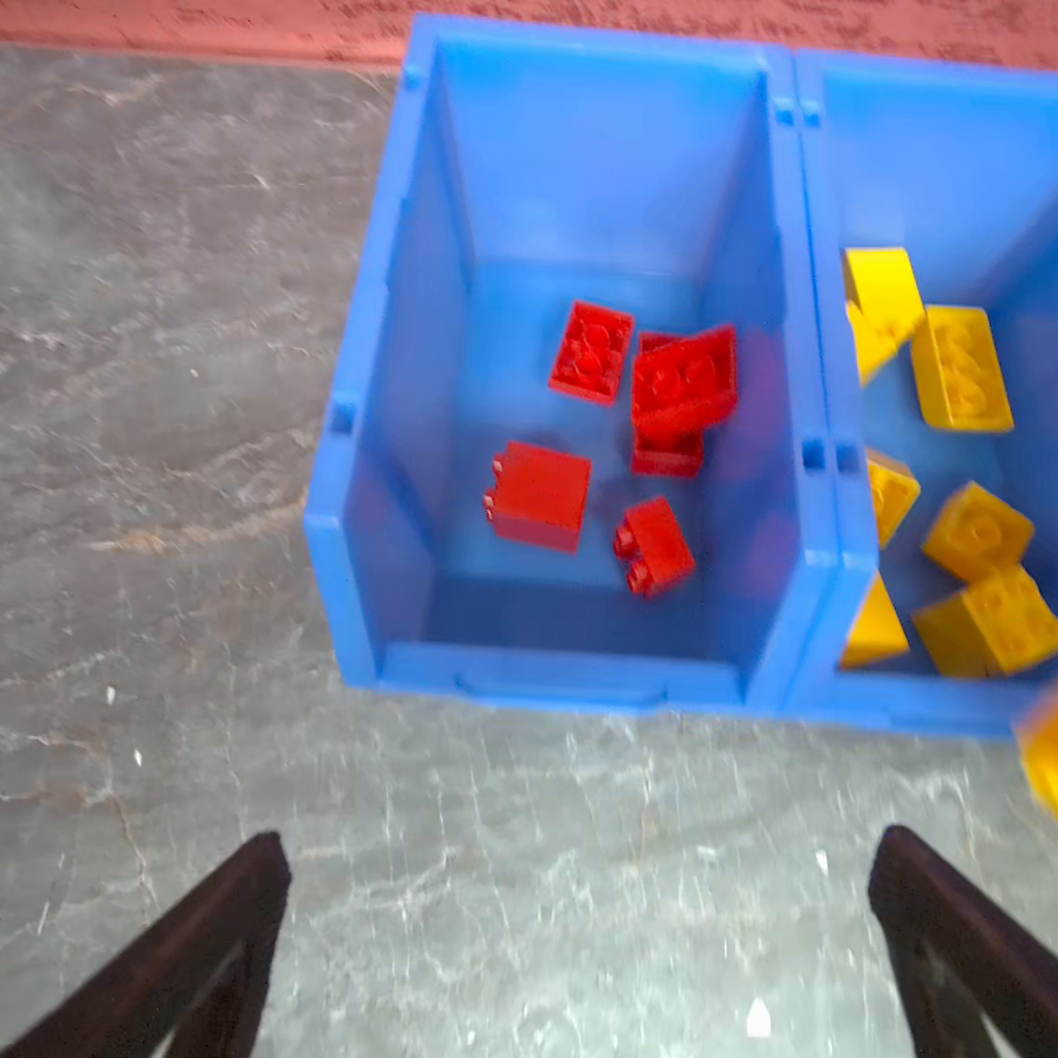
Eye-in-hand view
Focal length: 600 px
**Does nudging the red lego at (x=535, y=501) on its right side, as the camera sees it, move it farther or closer, relative to the yellow brick at (x=958, y=372)?
A) closer B) farther**
B)

**After the wrist spins the camera 360 degrees about its viewing axis, where does the yellow brick at (x=958, y=372) appear, right or left?
A) right B) left**
A)

